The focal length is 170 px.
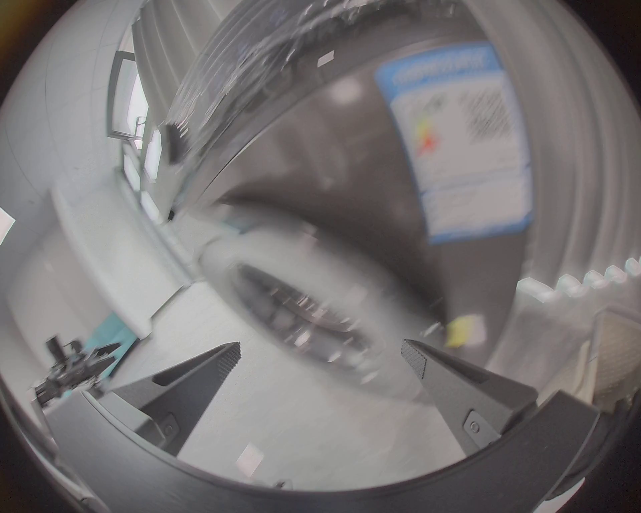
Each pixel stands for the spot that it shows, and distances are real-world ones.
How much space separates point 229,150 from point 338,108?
10.4cm

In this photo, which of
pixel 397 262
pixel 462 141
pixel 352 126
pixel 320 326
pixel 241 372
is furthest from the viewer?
pixel 241 372

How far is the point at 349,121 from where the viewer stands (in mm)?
85

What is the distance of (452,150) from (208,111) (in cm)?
18.6

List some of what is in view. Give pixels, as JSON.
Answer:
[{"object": "door", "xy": [286, 287]}]

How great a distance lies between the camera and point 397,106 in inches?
2.71

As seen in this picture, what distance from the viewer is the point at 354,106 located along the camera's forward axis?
7.8cm

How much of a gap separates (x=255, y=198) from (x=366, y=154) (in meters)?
0.112

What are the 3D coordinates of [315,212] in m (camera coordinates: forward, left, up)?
(0.139, 0.004, 0.036)

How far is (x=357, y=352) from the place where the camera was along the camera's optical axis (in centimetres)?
32.8

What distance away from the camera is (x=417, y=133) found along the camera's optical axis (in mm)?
74

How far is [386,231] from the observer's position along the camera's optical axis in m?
0.121

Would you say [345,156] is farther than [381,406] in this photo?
No

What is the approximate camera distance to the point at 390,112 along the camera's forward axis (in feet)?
0.239

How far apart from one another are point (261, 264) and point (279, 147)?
0.353 feet

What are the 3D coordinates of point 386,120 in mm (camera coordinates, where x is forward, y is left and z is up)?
(77, -36, 74)

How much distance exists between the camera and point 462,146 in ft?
0.216

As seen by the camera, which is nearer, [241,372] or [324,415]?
[324,415]
